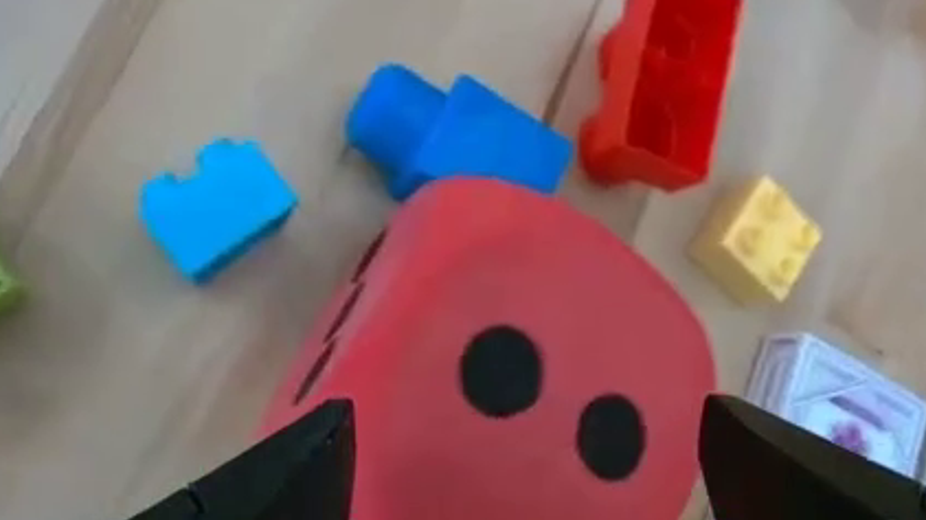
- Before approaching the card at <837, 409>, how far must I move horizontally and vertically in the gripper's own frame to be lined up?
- Move 11.7 cm right and 6.4 cm down.
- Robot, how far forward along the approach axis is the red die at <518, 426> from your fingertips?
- Approximately 2.5 cm.
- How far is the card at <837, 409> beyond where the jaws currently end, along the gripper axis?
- Around 12.2 cm forward.
